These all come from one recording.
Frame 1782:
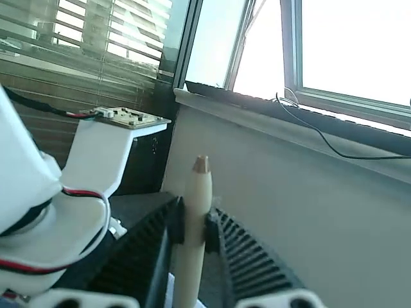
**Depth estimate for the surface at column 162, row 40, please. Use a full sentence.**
The camera is separated from the surface at column 162, row 40 by 27.5 inches.

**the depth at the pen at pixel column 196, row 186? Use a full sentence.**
From the lens, the pen at pixel column 196, row 186 is about 4.7 inches away.

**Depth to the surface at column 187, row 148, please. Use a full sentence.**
The camera sees the surface at column 187, row 148 at a depth of 26.5 inches.

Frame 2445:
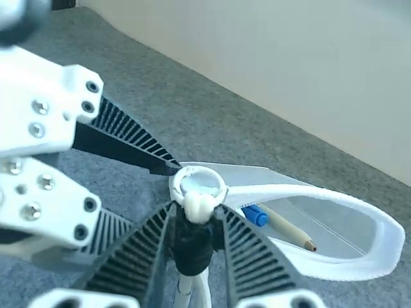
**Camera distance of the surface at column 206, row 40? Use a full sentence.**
The depth of the surface at column 206, row 40 is 20.5 inches.

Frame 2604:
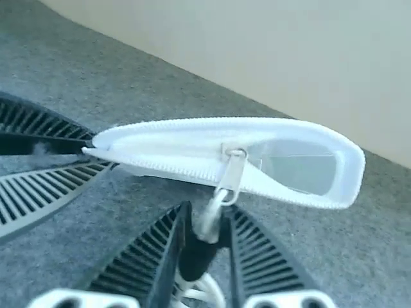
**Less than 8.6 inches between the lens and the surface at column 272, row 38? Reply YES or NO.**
NO.

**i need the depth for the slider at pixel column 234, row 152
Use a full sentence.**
The estimated depth of the slider at pixel column 234, row 152 from the camera is 5.2 inches.

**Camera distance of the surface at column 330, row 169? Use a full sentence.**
The image puts the surface at column 330, row 169 at a depth of 5.5 inches.

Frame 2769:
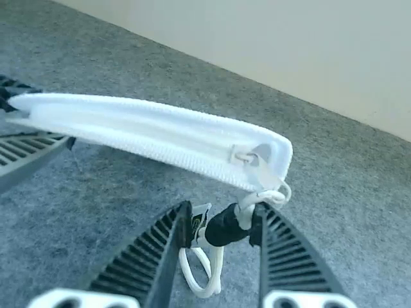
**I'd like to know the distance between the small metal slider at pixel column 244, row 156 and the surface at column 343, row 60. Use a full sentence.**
The estimated distance from the surface at column 343, row 60 to the small metal slider at pixel column 244, row 156 is 14.1 inches.

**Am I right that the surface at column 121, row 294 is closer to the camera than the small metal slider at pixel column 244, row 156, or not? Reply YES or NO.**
YES.

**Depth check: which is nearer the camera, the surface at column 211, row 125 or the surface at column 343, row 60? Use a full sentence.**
Between the surface at column 211, row 125 and the surface at column 343, row 60, the lens is nearest to the surface at column 211, row 125.

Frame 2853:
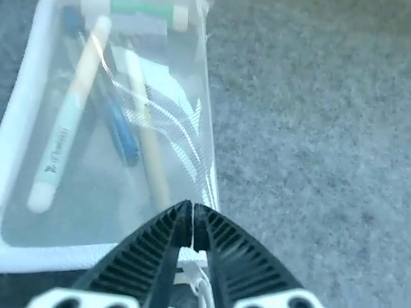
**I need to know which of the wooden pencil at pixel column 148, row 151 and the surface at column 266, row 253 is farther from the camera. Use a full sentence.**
Between the wooden pencil at pixel column 148, row 151 and the surface at column 266, row 253, the greater distance from the camera belongs to the wooden pencil at pixel column 148, row 151.

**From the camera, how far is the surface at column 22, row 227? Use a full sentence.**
The distance between the lens and the surface at column 22, row 227 is 6.1 inches.

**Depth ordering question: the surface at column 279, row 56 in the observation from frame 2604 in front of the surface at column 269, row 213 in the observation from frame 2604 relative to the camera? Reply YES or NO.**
NO.

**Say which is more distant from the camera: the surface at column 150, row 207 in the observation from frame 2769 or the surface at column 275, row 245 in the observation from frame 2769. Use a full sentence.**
Of the surface at column 150, row 207 in the observation from frame 2769 and the surface at column 275, row 245 in the observation from frame 2769, the more distant from the viewpoint is the surface at column 150, row 207 in the observation from frame 2769.

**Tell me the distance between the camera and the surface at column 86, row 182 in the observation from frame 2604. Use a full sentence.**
The surface at column 86, row 182 in the observation from frame 2604 is at a depth of 5.2 inches.

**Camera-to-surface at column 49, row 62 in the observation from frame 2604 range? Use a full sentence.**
From the lens, the surface at column 49, row 62 in the observation from frame 2604 is about 17.1 inches away.

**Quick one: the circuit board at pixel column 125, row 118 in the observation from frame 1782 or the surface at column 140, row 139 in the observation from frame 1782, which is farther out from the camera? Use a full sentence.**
Between the surface at column 140, row 139 in the observation from frame 1782 and the circuit board at pixel column 125, row 118 in the observation from frame 1782, the object deeper in the scene is the surface at column 140, row 139 in the observation from frame 1782.

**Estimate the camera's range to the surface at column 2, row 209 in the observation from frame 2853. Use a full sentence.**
From the look of it, the surface at column 2, row 209 in the observation from frame 2853 is 6.0 inches from the camera.

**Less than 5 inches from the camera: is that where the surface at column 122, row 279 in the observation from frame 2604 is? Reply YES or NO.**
YES.

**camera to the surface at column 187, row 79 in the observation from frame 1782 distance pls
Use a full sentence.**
The z-distance from the camera to the surface at column 187, row 79 in the observation from frame 1782 is 27.7 inches.

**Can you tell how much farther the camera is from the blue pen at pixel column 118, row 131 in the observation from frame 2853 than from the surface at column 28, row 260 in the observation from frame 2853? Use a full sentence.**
How much farther the blue pen at pixel column 118, row 131 in the observation from frame 2853 is than the surface at column 28, row 260 in the observation from frame 2853 from the camera: 1.3 inches.

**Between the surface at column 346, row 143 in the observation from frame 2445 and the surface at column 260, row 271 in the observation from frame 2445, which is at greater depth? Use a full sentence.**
Between the surface at column 346, row 143 in the observation from frame 2445 and the surface at column 260, row 271 in the observation from frame 2445, the one lying at greater depth is the surface at column 346, row 143 in the observation from frame 2445.

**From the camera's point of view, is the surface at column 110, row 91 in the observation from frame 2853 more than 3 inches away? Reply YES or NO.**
YES.

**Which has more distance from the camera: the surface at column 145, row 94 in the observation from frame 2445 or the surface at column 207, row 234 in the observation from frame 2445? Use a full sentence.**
Measured from the camera, the farther of the surface at column 207, row 234 in the observation from frame 2445 and the surface at column 145, row 94 in the observation from frame 2445 is the surface at column 145, row 94 in the observation from frame 2445.

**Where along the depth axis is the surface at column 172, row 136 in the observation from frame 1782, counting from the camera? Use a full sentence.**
The surface at column 172, row 136 in the observation from frame 1782 lies at roughly 28.2 inches from the camera.

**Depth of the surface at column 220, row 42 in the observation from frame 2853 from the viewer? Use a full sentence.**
The estimated depth of the surface at column 220, row 42 in the observation from frame 2853 from the camera is 9.9 inches.

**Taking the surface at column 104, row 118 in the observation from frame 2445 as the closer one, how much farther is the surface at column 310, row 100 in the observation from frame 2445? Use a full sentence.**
The surface at column 310, row 100 in the observation from frame 2445 is farther from the camera than the surface at column 104, row 118 in the observation from frame 2445 by 12.9 inches.

